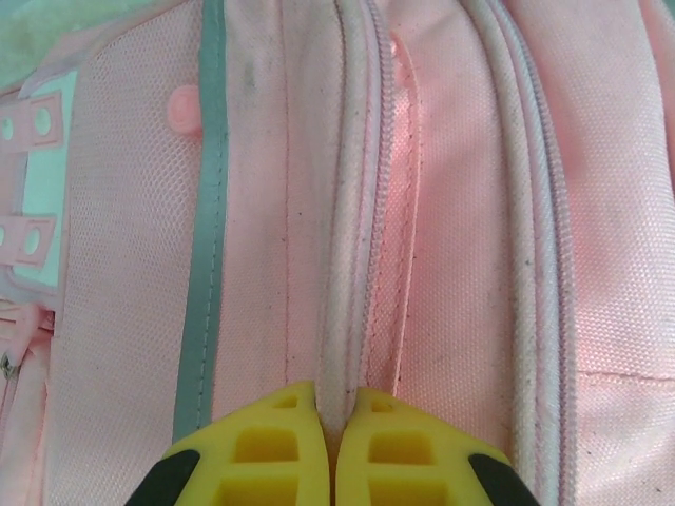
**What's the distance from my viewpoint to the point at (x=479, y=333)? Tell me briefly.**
Approximately 9.9 cm.

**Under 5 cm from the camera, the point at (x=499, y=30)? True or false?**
False

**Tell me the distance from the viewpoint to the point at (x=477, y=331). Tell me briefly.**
The depth is 9.9 cm.

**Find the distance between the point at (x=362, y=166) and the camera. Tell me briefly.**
I'd estimate 8.6 cm.

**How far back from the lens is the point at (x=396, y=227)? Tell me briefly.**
The depth is 10.4 cm.

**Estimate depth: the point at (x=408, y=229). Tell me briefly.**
10.4 cm.

